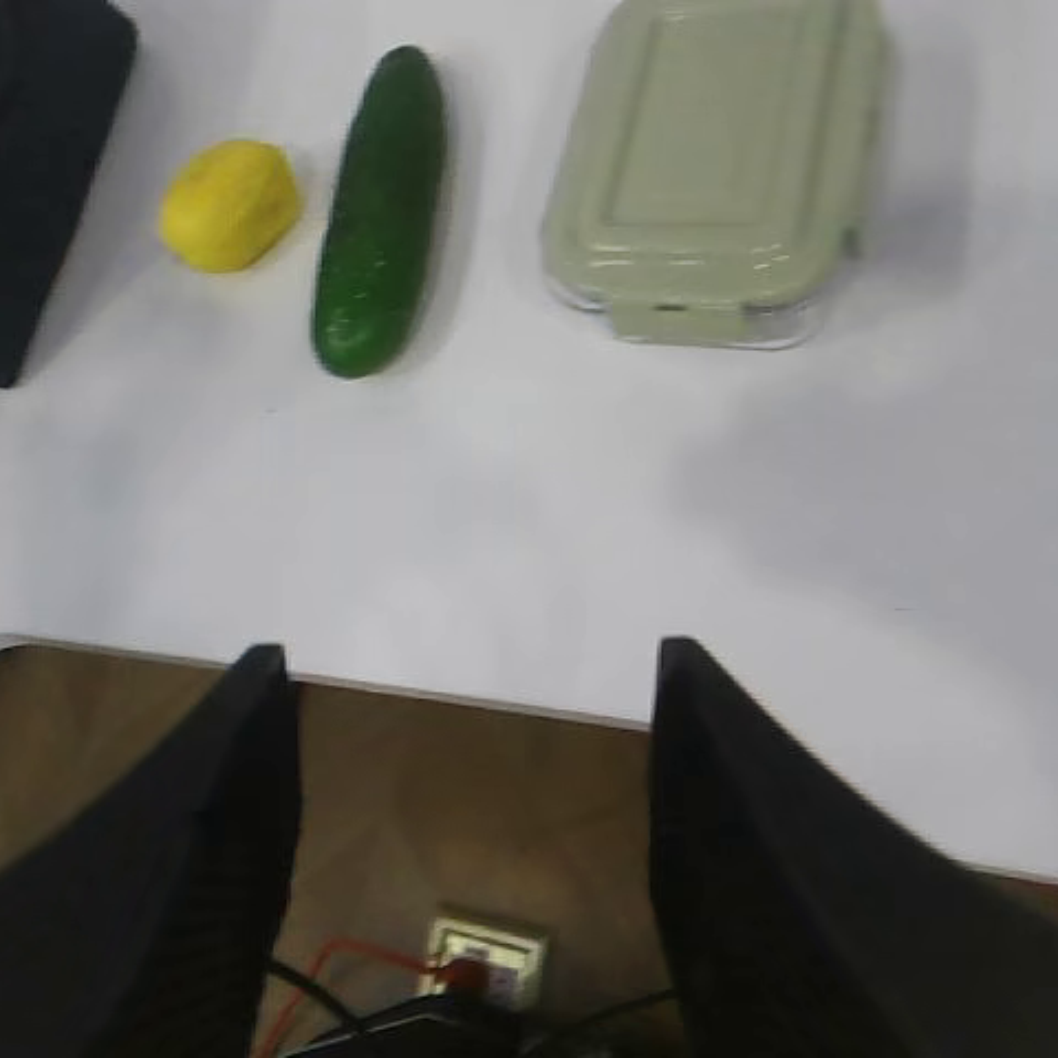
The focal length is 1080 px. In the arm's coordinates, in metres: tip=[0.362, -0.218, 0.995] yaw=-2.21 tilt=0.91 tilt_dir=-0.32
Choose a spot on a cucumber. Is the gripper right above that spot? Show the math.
Cucumber: pixel (395, 148)
Spot straight below the gripper: (748, 873)
Offset right in the image ≈ -0.106 m
Offset up in the image ≈ 0.289 m
Image right, in the arm's axes = (cos(yaw), sin(yaw)) = (cos(-2.21), sin(-2.21)) = (-0.597, -0.803)
Image up, in the arm's axes = (-sin(yaw), cos(yaw)) = (0.803, -0.597)
Move = offset right × image right + offset up × image up = -0.106 × (-0.597, -0.803) + 0.289 × (0.803, -0.597) = (0.295, -0.087) m
Target = tip + move = (0.362, -0.218) + (0.295, -0.087) = (0.657, -0.305) m
Distance to move = √(0.295² + (-0.087)²) = 0.308 m
Lined up (within 0.02 m)? 0.308 ≥ 0.02, so no
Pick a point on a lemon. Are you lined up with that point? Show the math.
Lemon: pixel (234, 199)
Spot straight below the gripper: (748, 873)
Offset right in the image ≈ -0.185 m
Offset up in the image ≈ 0.287 m
Image right, in the arm's axes = (cos(yaw), sin(yaw)) = (cos(-2.21), sin(-2.21)) = (-0.597, -0.803)
Image up, in the arm's axes = (-sin(yaw), cos(yaw)) = (0.803, -0.597)
Move = offset right × image right + offset up × image up = -0.185 × (-0.597, -0.803) + 0.287 × (0.803, -0.597) = (0.341, -0.023) m
Target = tip + move = (0.362, -0.218) + (0.341, -0.023) = (0.703, -0.241) m
Distance to move = √(0.341² + (-0.023)²) = 0.342 m
Lined up (within 0.02 m)? 0.342 ≥ 0.02, so no
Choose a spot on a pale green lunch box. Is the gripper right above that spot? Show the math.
Pale green lunch box: pixel (708, 197)
Spot straight below the gripper: (748, 873)
Offset right in the image ≈ 0.019 m, after correcting for the viewing angle (in raw pixels, the point is left of the landing spot)
Offset up in the image ≈ 0.206 m
Image right, in the arm's axes = (cos(yaw), sin(yaw)) = (cos(-2.21), sin(-2.21)) = (-0.597, -0.803)
Image up, in the arm's axes = (-sin(yaw), cos(yaw)) = (0.803, -0.597)
Move = offset right × image right + offset up × image up = 0.019 × (-0.597, -0.803) + 0.206 × (0.803, -0.597) = (0.154, -0.138) m
Target = tip + move = (0.362, -0.218) + (0.154, -0.138) = (0.516, -0.356) m
Distance to move = √(0.154² + (-0.138)²) = 0.207 m
Lined up (within 0.02 m)? 0.207 ≥ 0.02, so no
